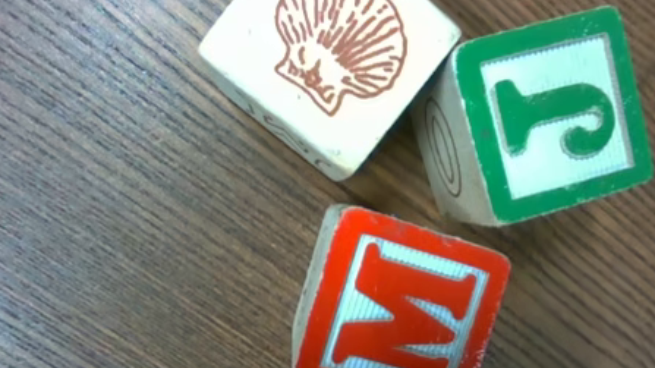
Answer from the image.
1. Would the green cube @ (528, 118) be right of centre in a horizontally flipped copy of this image?
no
2. Which side of the green cube @ (528, 118), right or left from the camera's view, is farther from the red-and-white neighbour cube @ (405, 285) for a hand to reach in?
right
